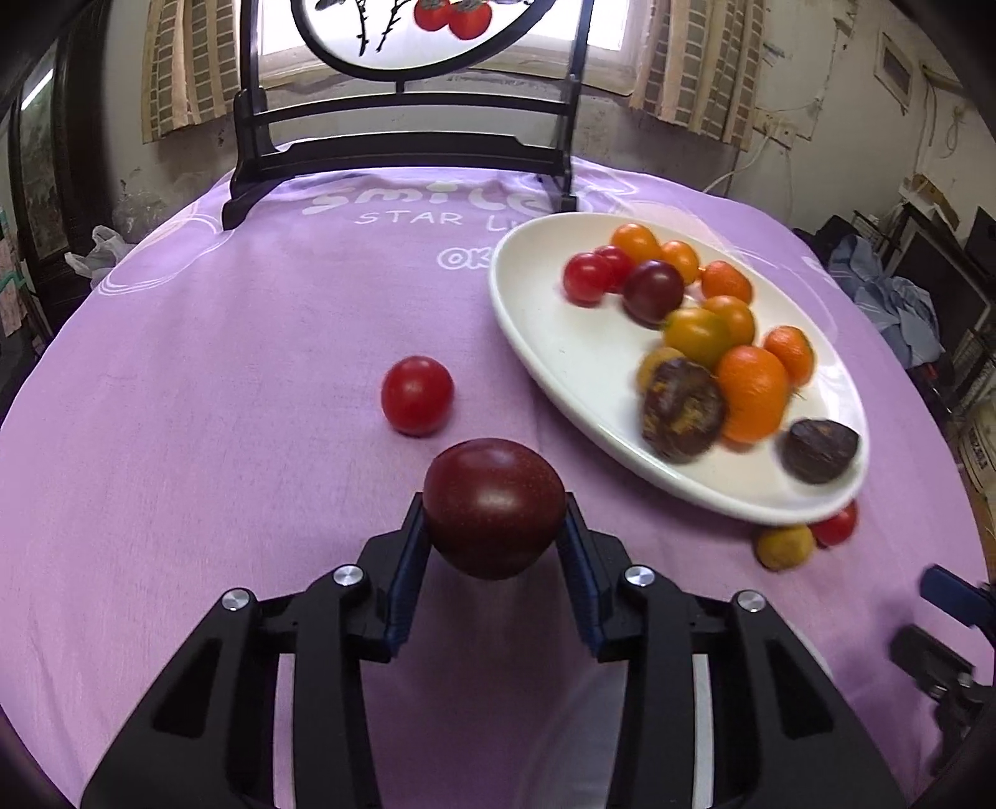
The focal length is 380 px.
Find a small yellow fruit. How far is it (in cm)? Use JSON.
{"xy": [785, 546], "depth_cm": 12.0}
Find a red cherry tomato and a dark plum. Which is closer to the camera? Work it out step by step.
Red cherry tomato: at (416, 396), depth: about 14.6 cm
Dark plum: at (493, 506), depth: about 9.5 cm
Depths: 9.5 < 14.6
Closer to the camera: dark plum
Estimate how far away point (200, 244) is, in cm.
25.7
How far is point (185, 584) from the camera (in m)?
0.101
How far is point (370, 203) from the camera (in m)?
0.299
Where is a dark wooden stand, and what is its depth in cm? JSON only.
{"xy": [399, 156], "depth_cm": 32.6}
